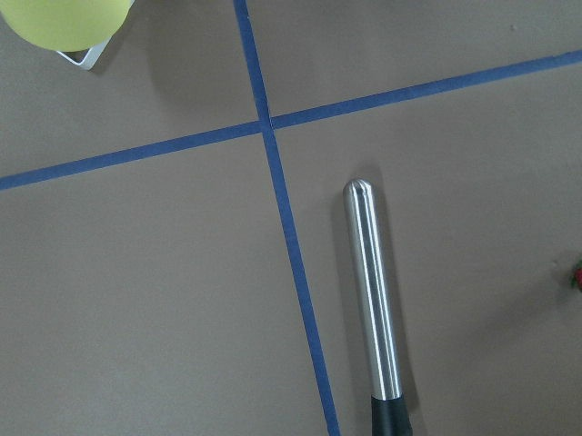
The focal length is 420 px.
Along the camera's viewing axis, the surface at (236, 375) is 35.3 cm out.
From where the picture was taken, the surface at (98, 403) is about 35.6 cm away.
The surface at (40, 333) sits 35.1 cm from the camera.
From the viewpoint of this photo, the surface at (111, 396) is 35.5 cm away.
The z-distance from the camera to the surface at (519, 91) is 33.5 cm.
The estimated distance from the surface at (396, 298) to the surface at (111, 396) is 25.2 cm.
